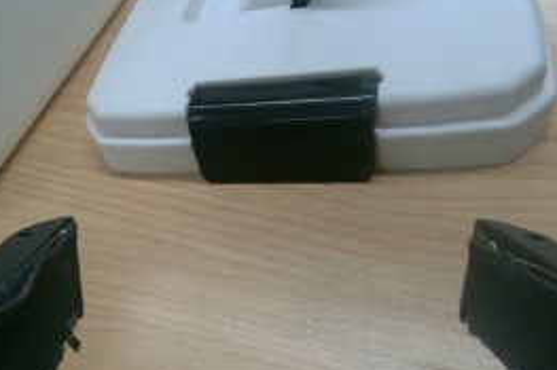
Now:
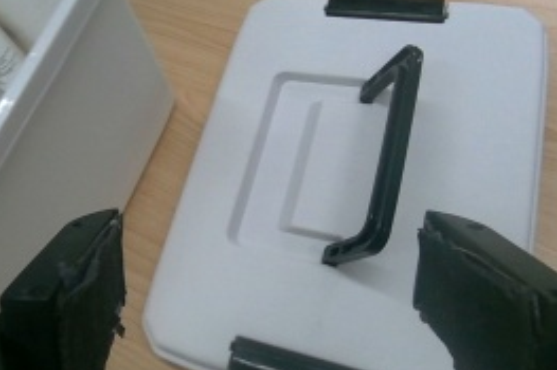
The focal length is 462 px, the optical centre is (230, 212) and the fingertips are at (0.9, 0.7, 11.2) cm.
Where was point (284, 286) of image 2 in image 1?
[250, 35]
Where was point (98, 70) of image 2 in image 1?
out of view
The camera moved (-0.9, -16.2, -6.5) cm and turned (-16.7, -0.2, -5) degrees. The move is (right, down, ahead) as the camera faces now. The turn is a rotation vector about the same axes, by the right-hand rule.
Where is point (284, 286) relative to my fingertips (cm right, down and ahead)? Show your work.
Same point in image 1: (250, 35)
Lens distortion: small
Without the rotation = (250, 35) rotated by (16.7, 0.2, 5) degrees = (280, -141)
Disparity in y = -141 - 286 = -427 px
Pixels from centre = -141 - 212 = -353 px
Depth = (focal length * move down - pixels from centre * move ahead) / disparity = (462 * (-16.2) - (-353) * (-6.5)) / (-427) = (-7484.4 - 2294.5) / (-427) = -9778.9 / (-427) = 22.9 cm
Right of the camera = (x - centre x) * depth / focal length = (284 - 230) * 22.9 / 462 = 2.7 cm
Down from the camera = (y - centre y) * depth / focal length = (286 - 212) * 22.9 / 462 = 3.7 cm
Offset = (right, down, depth) - fingertips = (2.7, 3.7, 22.9) - (0.9, 0.7, 11.2) = (1.8, 3.0, 11.7) cm
Would the fingertips close on that exact spot? no
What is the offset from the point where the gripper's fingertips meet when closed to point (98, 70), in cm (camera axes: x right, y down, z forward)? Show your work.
Same point in image 1: out of view, so can't triangulate
Depth by eye ≈ 22.5 cm
Right of the camera = (x - centre x) * depth / focal length = (98 - 230) * 22.5 / 462 = -6.4 cm
Down from the camera = (y - centre y) * depth / focal length = (70 - 212) * 22.5 / 462 = -6.9 cm
Offset = (right, down, depth) - fingertips = (-6.4, -6.9, 22.5) - (0.9, 0.7, 11.2) = (-7.3, -7.6, 11.3) cm
Would the fingertips close on that exact spot? no
